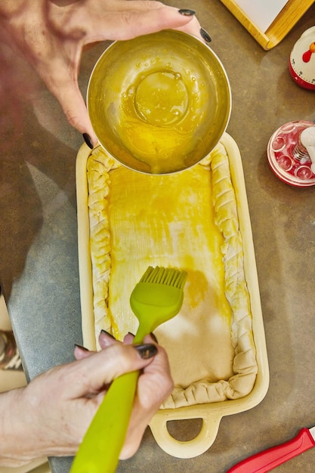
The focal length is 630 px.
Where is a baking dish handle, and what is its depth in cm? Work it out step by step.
Pixel: (186, 445)
Edges: (154, 437), (217, 433)
Span in pixels = √((217 - 154)² + (437 - 433)²) = 63 px
Real span ≈ 6.6 cm
Depth = focal length · real span / span in pixels = 630 · 6.6 / 63 = 66.0 cm
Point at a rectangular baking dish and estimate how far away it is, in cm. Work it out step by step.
Pixel: (239, 301)
Edges: (101, 151), (214, 439)
Span in pixels = √((214 - 101)² + (439 - 151)²) = 309 px
Real span ≈ 32.6 cm
Depth = focal length · real span / span in pixels = 630 · 32.6 / 309 = 66.5 cm
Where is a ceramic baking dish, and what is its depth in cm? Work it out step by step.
Pixel: (212, 287)
Edges: (99, 149), (214, 439)
Span in pixels = √((214 - 99)² + (439 - 149)²) = 312 px
Real span ≈ 33.5 cm
Depth = focal length · real span / span in pixels = 630 · 33.5 / 312 = 67.6 cm
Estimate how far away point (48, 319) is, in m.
0.708
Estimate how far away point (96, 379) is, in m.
0.515
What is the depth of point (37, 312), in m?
0.709
